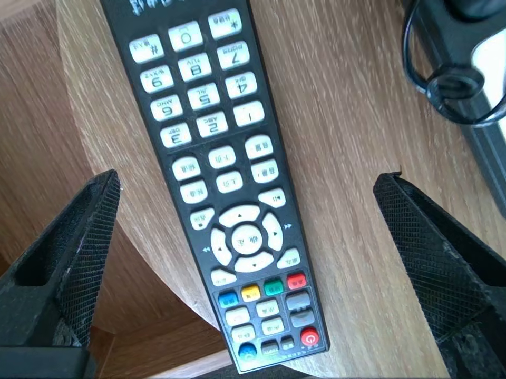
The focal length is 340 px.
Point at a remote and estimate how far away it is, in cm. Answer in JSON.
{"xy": [186, 40], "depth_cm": 13.0}
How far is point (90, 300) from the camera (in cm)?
9.0
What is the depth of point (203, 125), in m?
0.139
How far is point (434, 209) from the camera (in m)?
0.091
